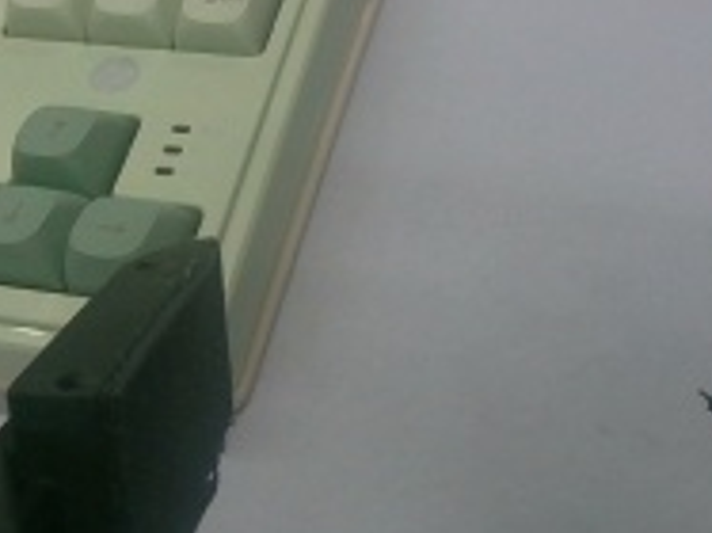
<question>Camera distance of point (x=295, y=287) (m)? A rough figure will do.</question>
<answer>0.17 metres</answer>
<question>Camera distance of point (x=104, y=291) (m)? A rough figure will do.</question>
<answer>0.09 metres</answer>
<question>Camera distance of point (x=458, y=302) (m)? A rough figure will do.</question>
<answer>0.16 metres</answer>
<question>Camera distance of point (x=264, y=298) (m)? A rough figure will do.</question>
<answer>0.16 metres</answer>
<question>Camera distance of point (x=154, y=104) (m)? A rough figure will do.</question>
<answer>0.17 metres</answer>
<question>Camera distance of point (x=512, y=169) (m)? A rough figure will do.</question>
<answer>0.18 metres</answer>
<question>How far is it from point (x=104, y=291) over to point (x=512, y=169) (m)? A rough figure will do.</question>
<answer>0.11 metres</answer>
